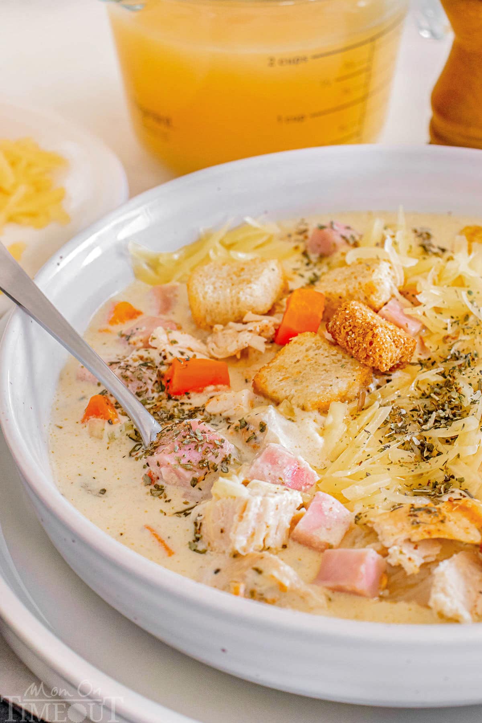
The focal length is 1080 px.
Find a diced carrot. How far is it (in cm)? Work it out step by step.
Pixel: (195, 375)
Opposite edges: (164, 379), (228, 371)
Span in the image = √((228 − 164)² + (379 − 371)²) = 64 px
Physical span ≈ 1.5 cm
Depth = focal length × physical span ÷ span in the image = 1080 × 1.5 ÷ 64 = 25.3 cm
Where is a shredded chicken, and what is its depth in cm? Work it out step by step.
Pixel: (265, 581)
Opposite edges: (212, 567), (324, 599)
Span in the image = √((324 − 212)² + (599 − 567)²) = 116 px
Physical span ≈ 2.2 cm
Depth = focal length × physical span ÷ span in the image = 1080 × 2.2 ÷ 116 = 20.5 cm
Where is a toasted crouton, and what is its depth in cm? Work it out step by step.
Pixel: (312, 374)
Opposite edges: (254, 376), (370, 374)
Span in the image = √((370 − 254)² + (376 − 374)²) = 116 px
Physical span ≈ 2.7 cm
Depth = focal length × physical span ÷ span in the image = 1080 × 2.7 ÷ 116 = 25.1 cm
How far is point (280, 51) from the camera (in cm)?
28.1
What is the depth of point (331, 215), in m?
0.31
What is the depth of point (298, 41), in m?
0.28
